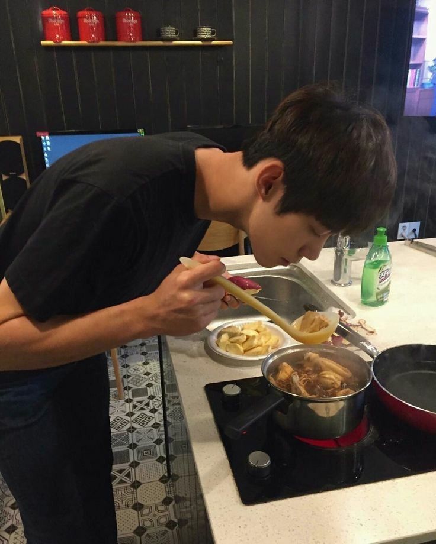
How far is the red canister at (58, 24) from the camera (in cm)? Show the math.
Opposite edges: (56, 6), (56, 42)
True span: about 21.8 cm
Apparent span = 42 - 6 = 36 px
Focal length: about 460 px
Distance from the camera = focal length * true span / apparent span = 460 * 21.8 / 36 = 278.6 cm
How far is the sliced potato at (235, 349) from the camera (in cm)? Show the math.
Opposite edges: (225, 349), (243, 354)
True span: about 4.5 cm
Apparent span = sqrt((243 - 225)^2 + (354 - 349)^2) = 19 px
Distance from the camera = focal length * true span / apparent span = 460 * 4.5 / 19 = 108.9 cm
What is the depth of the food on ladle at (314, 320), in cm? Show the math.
Opposite edges: (297, 324), (328, 324)
True span: about 7.6 cm
Apparent span = 328 - 297 = 31 px
Distance from the camera = focal length * true span / apparent span = 460 * 7.6 / 31 = 112.8 cm
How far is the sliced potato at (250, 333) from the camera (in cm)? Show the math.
Opposite edges: (242, 332), (257, 332)
True span: about 4.0 cm
Apparent span = 257 - 242 = 15 px
Distance from the camera = focal length * true span / apparent span = 460 * 4.0 / 15 = 122.7 cm
